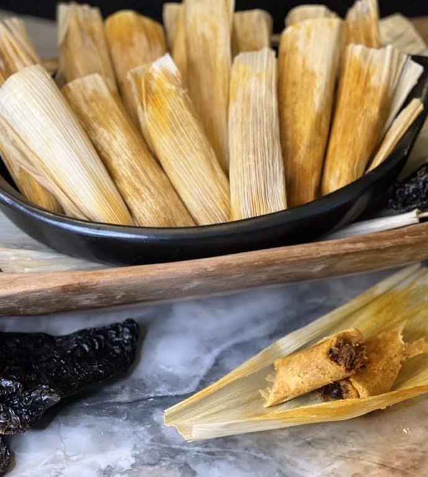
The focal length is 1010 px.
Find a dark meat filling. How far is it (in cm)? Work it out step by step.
Position in the image: (348, 355)
Edge pixels: (330, 348), (365, 360)
Span in the image = sqrt((365 - 330)^2 + (360 - 348)^2) = 37 px
Real span: about 2.2 cm
Distance = focal length * real span / span in the image = 1010 * 2.2 / 37 = 60.1 cm
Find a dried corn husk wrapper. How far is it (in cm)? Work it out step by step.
Position in the image: (306, 102)
Edge pixels: (298, 204), (313, 20)
Span in the image = sqrt((313 - 298)^2 + (204 - 20)^2) = 185 px
Real span: about 12.6 cm
Distance = focal length * real span / span in the image = 1010 * 12.6 / 185 = 68.8 cm
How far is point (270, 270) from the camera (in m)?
0.606
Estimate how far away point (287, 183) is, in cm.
66.6
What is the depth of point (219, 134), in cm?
69.4
